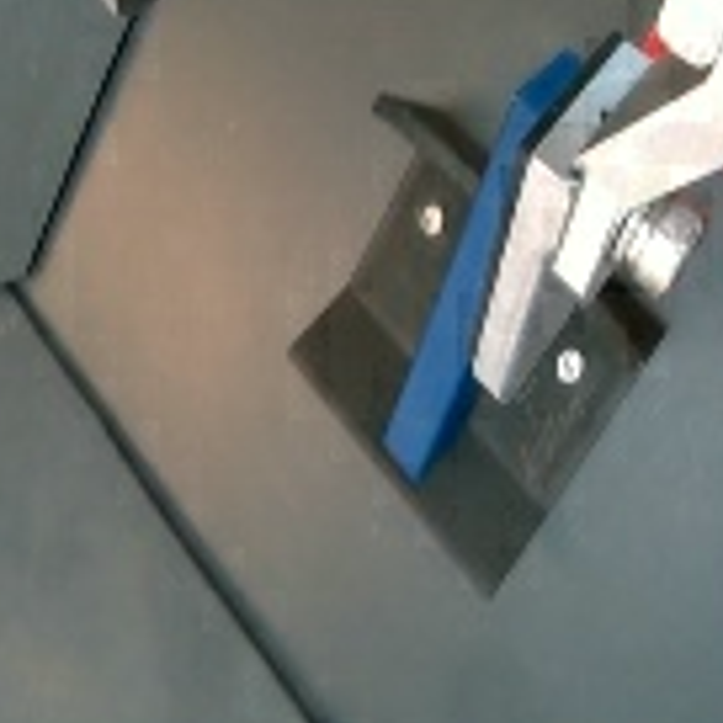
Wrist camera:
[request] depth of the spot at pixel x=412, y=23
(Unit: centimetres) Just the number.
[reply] 38.3
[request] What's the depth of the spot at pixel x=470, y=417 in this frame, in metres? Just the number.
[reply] 0.383
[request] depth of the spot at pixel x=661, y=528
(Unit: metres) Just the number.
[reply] 0.362
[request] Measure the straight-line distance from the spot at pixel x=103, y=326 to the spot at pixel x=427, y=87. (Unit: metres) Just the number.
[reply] 0.219
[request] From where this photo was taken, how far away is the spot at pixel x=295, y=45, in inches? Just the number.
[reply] 16.0
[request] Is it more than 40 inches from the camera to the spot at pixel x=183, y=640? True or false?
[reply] False
